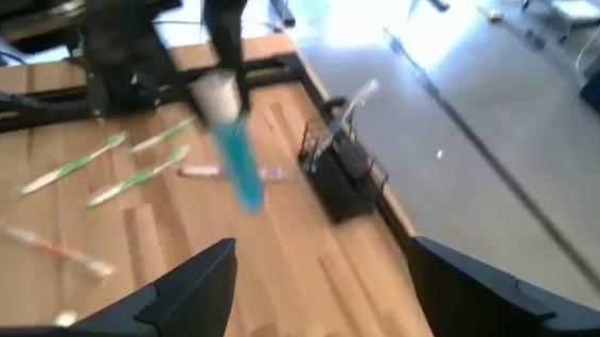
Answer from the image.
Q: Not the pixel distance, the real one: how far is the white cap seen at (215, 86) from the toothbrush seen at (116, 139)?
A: 20.2 inches
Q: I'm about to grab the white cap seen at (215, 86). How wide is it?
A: 1.0 inches
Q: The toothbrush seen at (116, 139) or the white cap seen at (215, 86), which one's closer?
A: the white cap
